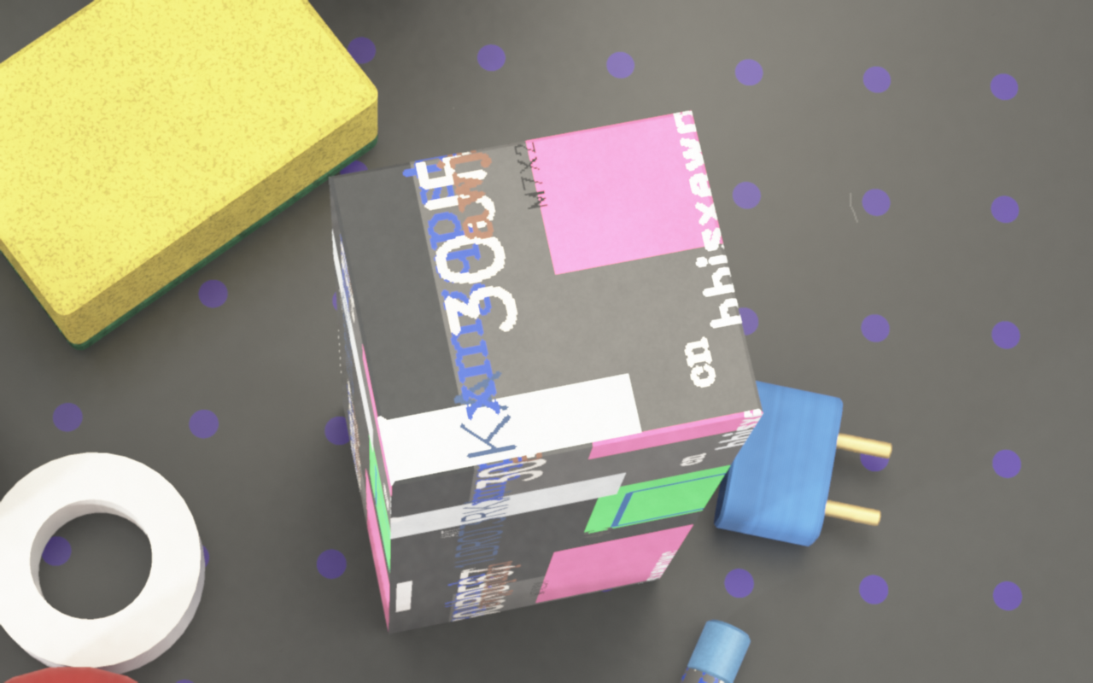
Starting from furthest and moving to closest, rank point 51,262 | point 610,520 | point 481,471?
point 51,262
point 610,520
point 481,471

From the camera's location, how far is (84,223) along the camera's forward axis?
69.2cm

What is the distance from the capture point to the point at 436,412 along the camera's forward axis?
1.699 feet

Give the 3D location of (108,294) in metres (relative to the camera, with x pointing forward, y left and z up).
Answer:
(0.696, 0.115, 0.012)

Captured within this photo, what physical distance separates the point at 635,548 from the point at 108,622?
0.14 metres

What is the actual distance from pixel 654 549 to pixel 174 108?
174 mm

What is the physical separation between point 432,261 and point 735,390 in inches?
2.57

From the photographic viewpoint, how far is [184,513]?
2.285 ft

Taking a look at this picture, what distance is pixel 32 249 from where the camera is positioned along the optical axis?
690mm

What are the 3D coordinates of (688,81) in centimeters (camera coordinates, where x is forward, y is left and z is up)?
(75.6, -4.1, 7.4)

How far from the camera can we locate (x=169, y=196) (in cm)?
69.6

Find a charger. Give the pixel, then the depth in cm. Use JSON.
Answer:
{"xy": [791, 469], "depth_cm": 70.6}

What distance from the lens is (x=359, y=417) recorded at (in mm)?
619

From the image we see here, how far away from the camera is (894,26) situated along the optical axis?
2.505 ft

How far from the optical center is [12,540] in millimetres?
692

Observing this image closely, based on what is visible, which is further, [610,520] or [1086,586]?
[1086,586]

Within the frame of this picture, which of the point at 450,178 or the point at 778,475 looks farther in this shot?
the point at 778,475

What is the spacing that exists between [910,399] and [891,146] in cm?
7.4
